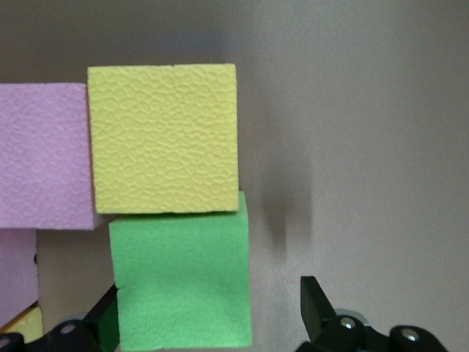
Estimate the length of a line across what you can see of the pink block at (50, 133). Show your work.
Physical size ≈ 5.8 cm
Edges: (50, 83), (50, 228)
Size in pixels = 228 - 83 = 145 px
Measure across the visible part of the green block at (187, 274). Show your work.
Physical size ≈ 5.6 cm
Edges: (116, 280), (248, 269)
Size in pixels = √((248 - 116)² + (280 - 269)²) = 132 px
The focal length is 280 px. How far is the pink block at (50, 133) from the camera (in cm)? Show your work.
Distance = focal length · physical size / size in pixels = 280 · 5.8 / 145 = 11.2 cm
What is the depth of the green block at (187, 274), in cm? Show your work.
Distance = focal length · physical size / size in pixels = 280 · 5.6 / 132 = 11.9 cm
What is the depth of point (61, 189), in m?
0.115
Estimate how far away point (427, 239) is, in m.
0.181
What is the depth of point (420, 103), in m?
0.173
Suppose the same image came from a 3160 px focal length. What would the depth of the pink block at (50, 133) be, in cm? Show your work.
Distance = focal length · physical size / size in pixels = 3160 · 5.8 / 145 = 126.4 cm
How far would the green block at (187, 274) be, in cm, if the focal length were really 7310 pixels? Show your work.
Distance = focal length · physical size / size in pixels = 7310 · 5.6 / 132 = 310.1 cm
